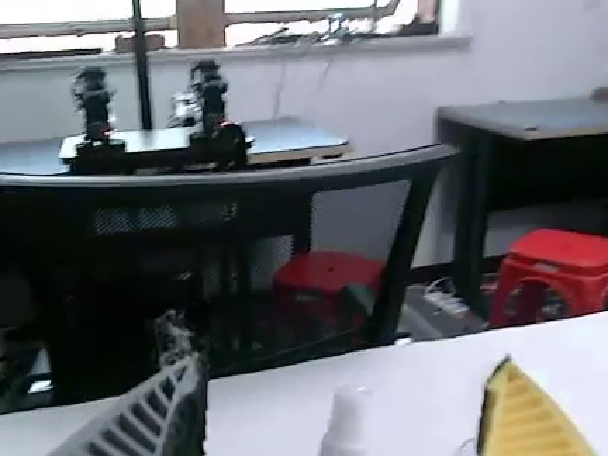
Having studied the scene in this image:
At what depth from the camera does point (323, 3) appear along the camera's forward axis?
2.16 m

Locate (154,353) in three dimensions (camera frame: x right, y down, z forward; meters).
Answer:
(-0.177, 0.149, 0.736)

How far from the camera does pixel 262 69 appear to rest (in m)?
2.02

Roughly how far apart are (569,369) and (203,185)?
1.251 feet

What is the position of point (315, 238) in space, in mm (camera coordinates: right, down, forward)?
(13, 12, 700)

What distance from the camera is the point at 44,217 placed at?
0.61 m

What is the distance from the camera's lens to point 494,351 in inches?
25.45

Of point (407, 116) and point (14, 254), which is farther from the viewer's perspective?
point (407, 116)

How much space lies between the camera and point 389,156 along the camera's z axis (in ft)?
2.13

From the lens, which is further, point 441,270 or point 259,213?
point 441,270

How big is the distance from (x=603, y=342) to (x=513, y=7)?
184.9 centimetres

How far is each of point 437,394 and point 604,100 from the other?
203.6cm

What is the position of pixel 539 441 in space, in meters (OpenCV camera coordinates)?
(0.037, 0.033, 0.103)

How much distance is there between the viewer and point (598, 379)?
1.954 ft

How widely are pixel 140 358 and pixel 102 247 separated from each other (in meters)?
0.16

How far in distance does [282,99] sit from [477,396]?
1611 mm

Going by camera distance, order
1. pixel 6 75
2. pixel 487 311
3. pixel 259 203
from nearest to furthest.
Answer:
pixel 259 203 < pixel 6 75 < pixel 487 311

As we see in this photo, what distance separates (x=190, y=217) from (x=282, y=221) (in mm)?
97

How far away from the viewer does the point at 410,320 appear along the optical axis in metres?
2.11

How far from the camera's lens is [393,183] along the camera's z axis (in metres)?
0.68

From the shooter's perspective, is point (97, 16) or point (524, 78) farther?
point (524, 78)

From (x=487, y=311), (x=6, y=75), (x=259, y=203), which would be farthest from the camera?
(x=487, y=311)

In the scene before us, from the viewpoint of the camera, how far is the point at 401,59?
2.16 metres
